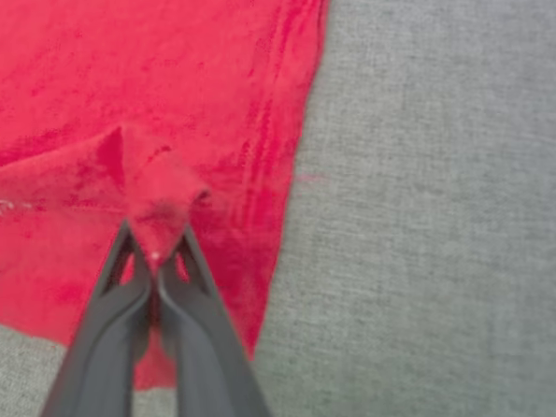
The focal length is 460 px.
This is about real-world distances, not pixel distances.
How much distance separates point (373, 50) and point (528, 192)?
0.068 m

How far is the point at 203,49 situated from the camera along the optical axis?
17.4 centimetres

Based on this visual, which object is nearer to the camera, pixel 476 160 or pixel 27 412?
pixel 27 412

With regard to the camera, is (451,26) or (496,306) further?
(451,26)

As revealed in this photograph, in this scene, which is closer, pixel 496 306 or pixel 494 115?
pixel 496 306

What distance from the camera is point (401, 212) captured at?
15.8 centimetres

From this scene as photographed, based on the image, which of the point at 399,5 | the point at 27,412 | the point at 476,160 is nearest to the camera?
the point at 27,412

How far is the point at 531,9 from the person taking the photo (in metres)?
0.190

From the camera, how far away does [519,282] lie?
0.154 meters

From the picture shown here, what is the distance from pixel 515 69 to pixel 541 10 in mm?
30

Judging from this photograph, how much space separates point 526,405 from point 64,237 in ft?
0.464

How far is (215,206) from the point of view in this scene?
15.0cm

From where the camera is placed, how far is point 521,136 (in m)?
0.170

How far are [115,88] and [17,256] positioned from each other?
7.4 cm

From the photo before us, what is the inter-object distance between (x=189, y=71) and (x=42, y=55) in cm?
6.4

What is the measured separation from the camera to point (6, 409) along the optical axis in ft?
0.435

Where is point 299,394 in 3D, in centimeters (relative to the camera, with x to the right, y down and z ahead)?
(0.6, 5.4, 14.0)

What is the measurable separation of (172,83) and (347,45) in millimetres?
66

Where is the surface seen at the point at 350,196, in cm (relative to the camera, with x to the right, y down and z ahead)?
(2.2, -0.4, 15.9)

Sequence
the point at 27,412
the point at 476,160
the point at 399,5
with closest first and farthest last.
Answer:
the point at 27,412 < the point at 476,160 < the point at 399,5

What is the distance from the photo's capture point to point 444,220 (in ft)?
0.521

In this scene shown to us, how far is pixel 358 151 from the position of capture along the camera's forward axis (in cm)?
16.4

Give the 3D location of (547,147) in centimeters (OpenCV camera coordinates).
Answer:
(8.3, -2.0, 16.9)
